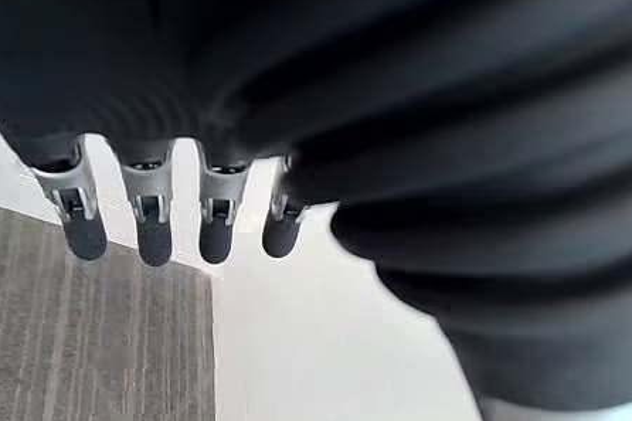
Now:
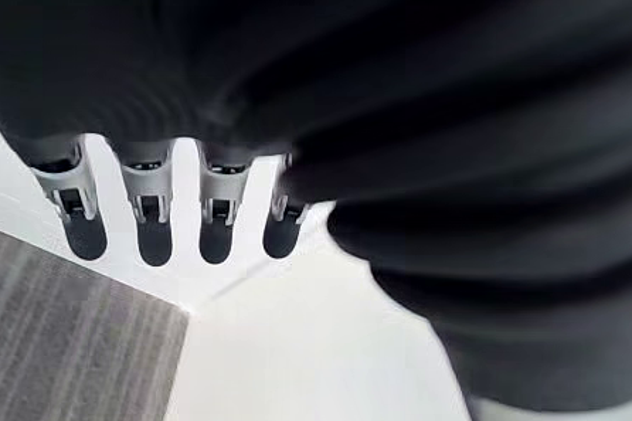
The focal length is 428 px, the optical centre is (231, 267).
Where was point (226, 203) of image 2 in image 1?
on the gripper
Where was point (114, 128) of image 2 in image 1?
on the gripper
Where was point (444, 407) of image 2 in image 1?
hidden
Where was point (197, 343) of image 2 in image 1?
[231, 294]
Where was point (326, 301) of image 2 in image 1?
hidden
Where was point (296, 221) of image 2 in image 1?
on the gripper
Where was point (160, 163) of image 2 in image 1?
on the gripper
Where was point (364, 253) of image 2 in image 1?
on the gripper
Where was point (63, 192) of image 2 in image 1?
on the gripper
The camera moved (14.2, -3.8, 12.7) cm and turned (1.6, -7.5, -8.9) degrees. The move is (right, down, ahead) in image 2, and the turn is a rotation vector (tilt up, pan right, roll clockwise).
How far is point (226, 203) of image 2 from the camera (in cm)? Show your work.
Same point in image 1: it moves with the camera, so can't triangulate
Depth by eye ≈ 15.8 cm
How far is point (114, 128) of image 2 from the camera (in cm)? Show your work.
Same point in image 1: it moves with the camera, so can't triangulate
Depth by eye ≈ 8.4 cm
